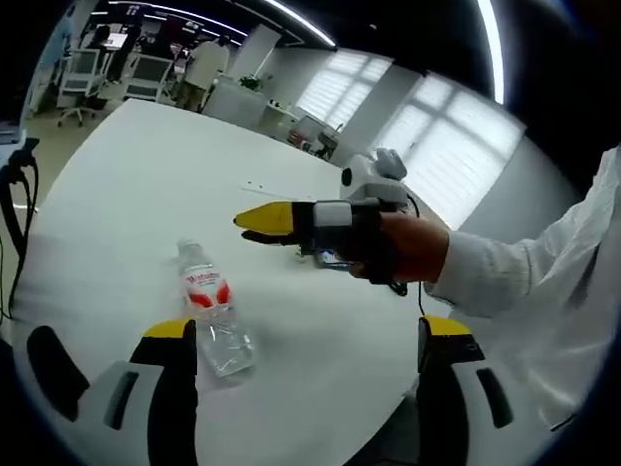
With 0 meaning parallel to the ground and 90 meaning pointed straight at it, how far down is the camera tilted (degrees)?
28°

